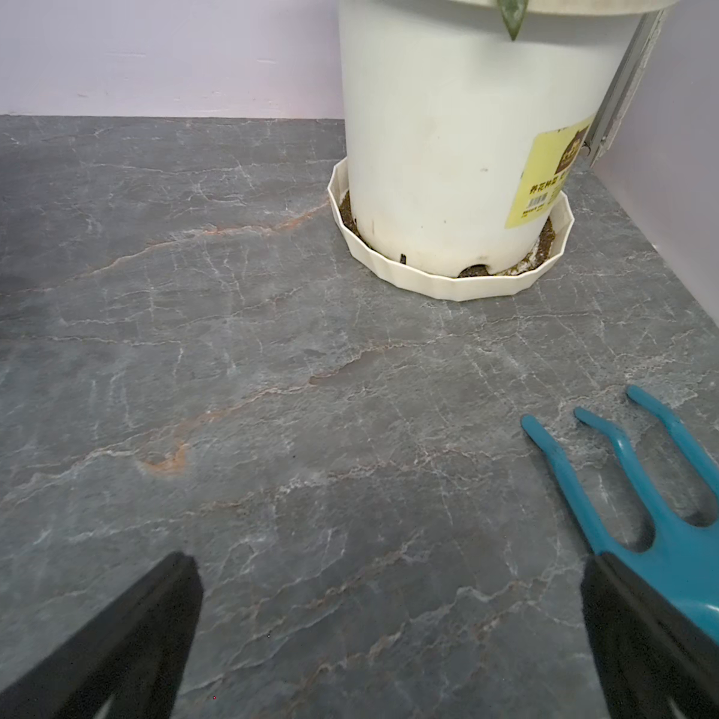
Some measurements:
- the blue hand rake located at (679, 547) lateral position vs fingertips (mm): right 113
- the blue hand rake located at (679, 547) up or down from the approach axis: down
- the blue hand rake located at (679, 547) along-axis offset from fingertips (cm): 4.6
